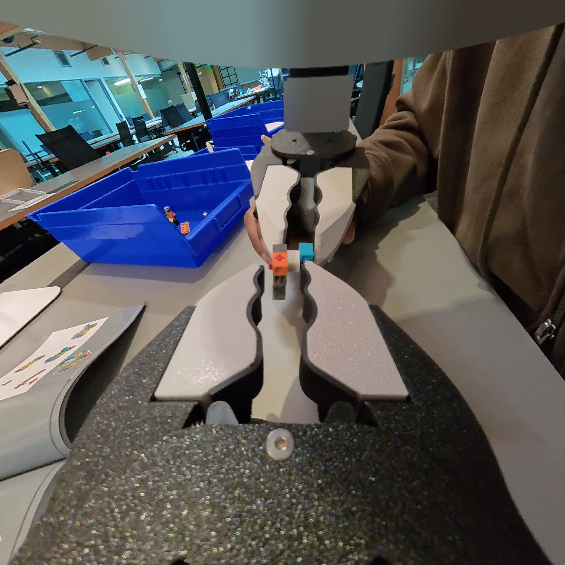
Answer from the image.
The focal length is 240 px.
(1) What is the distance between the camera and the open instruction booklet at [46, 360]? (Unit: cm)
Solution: It's roughly 24.3 cm from the lens.
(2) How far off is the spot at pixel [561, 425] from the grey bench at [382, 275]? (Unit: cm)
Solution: approx 15.6 cm
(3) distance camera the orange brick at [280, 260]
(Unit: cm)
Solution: It's about 12.5 cm away.
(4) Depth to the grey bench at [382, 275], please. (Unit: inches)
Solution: Somewhere near 9.9 in.
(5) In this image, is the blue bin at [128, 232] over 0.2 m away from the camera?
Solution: yes
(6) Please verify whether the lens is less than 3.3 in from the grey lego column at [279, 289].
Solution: no
